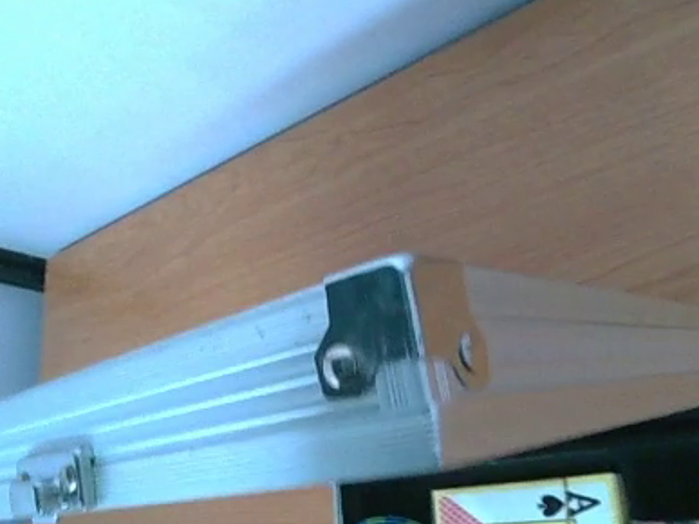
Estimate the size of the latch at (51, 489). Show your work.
True size ≈ 1.8 cm
Opposite edges: (49, 446), (54, 523)
Size in pixels = √((54 - 49)² + (523 - 446)²) = 77 px
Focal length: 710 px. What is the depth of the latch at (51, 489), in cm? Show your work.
Distance = focal length · true size / size in pixels = 710 · 1.8 / 77 = 16.6 cm
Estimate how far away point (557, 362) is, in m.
0.133
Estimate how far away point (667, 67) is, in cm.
32.6
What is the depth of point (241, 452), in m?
0.122
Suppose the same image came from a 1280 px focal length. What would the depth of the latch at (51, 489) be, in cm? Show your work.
Distance = focal length · true size / size in pixels = 1280 · 1.8 / 77 = 29.9 cm
